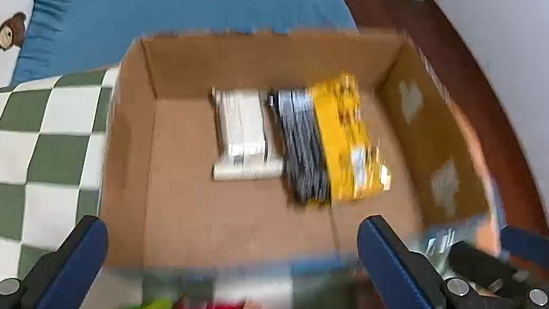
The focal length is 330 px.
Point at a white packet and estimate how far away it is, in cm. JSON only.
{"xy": [242, 136], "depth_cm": 36.1}
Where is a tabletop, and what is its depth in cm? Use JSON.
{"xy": [5, 168], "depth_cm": 35.3}
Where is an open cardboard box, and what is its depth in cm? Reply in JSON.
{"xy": [132, 147], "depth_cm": 32.1}
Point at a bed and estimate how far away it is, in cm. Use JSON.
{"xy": [175, 3], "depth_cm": 106.8}
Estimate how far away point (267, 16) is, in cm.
104.8
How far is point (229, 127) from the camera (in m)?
0.369
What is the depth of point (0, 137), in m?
0.375
